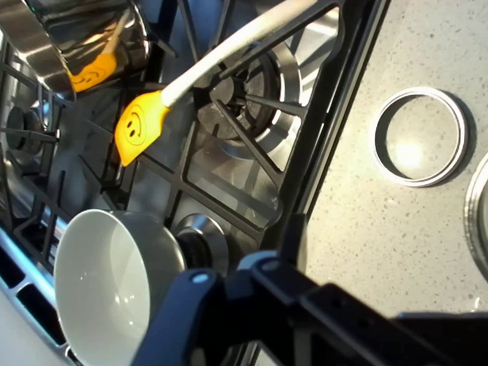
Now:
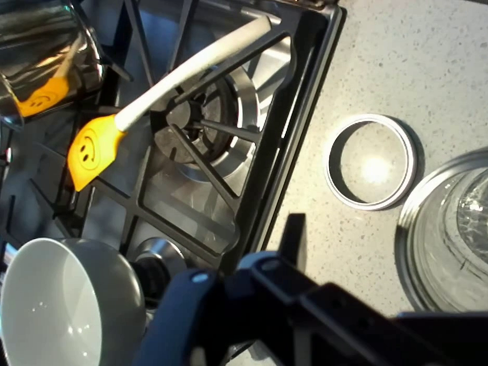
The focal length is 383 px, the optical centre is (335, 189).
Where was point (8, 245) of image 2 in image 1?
[58, 219]
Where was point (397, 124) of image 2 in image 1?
[448, 97]
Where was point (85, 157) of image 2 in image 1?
[132, 133]
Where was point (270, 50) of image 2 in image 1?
[315, 24]
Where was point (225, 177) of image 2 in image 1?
[268, 153]
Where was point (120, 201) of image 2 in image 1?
[165, 175]
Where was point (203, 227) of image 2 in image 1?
[243, 204]
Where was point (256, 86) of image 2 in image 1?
[298, 62]
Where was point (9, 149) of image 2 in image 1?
[59, 126]
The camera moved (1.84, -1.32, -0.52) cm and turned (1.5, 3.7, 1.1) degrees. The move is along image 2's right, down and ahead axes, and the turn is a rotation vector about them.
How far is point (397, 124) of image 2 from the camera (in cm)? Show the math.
Same point in image 1: (448, 97)
Lens distortion: small
Corrected for the turn = (448, 97) rotated by (-1.5, -3.7, -1.1) degrees = (419, 107)
Parallax in x = 419 - 397 = 22 px
Pixels from centre = 419 - 335 = 84 px
Depth = (focal length * move right - pixels from centre * move ahead) / parallax = (383 * 1.84 - 84 * (-0.52)) / 22 = (704.72 - (-43.68)) / 22 = 748.4 / 22 = 34.0 cm
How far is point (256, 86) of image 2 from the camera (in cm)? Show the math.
Same point in image 1: (298, 62)
Lens distortion: small
Corrected for the turn = (298, 62) rotated by (-1.5, -3.7, -1.1) degrees = (271, 73)
Parallax in x = 271 - 256 = 15 px
Pixels from centre = 271 - 335 = -64 px
Depth = (focal length * move right - pixels from centre * move ahead) / parallax = (383 * 1.84 - (-64) * (-0.52)) / 15 = (704.72 - 33.28) / 15 = 671.44 / 15 = 44.8 cm
